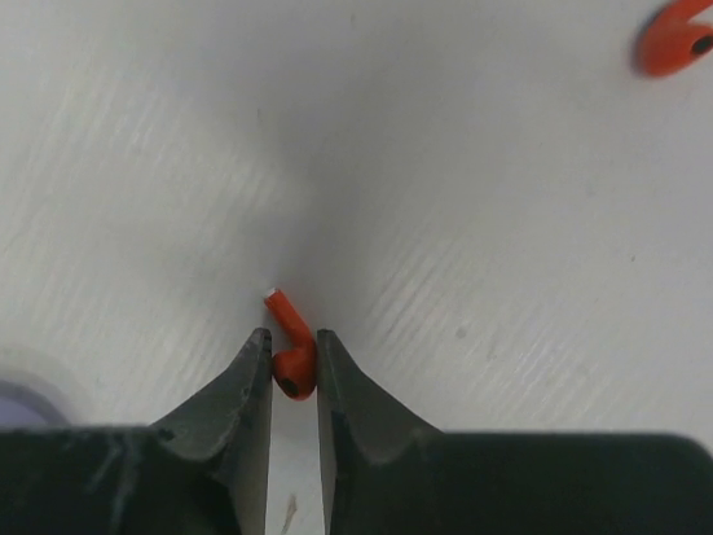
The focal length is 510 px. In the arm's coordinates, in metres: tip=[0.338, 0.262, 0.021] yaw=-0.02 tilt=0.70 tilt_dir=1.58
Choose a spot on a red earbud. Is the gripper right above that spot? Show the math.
Red earbud: pixel (298, 358)
Going straight down, the gripper lands at: (296, 340)
Offset right in the picture ≈ 0.000 m
Offset up in the picture ≈ -0.003 m
Picture right, in the arm's axes = (cos(yaw), sin(yaw)) = (cos(-0.02), sin(-0.02)) = (1.000, -0.020)
Picture up, in the arm's axes = (-sin(yaw), cos(yaw)) = (0.020, 1.000)
Move = offset right * picture right + offset up * picture up = 0.000 * (1.000, -0.020) + (-0.003) * (0.020, 1.000) = (0.000, -0.003) m
New position = tip + move = (0.338, 0.262) + (0.000, -0.003) = (0.338, 0.259) m
Length of the move = sqrt(0.000^2 + (-0.003)^2) = 0.003 m
Lined up (within 0.02 m)? 0.003 < 0.02, so yes
